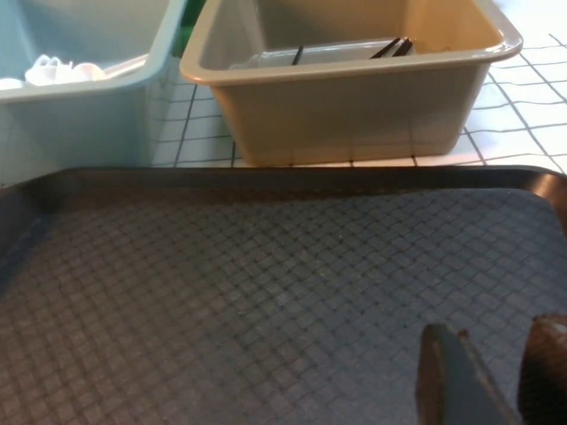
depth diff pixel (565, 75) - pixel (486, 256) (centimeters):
16.8
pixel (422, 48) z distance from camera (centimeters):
55.2
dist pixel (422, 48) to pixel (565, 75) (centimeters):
14.1
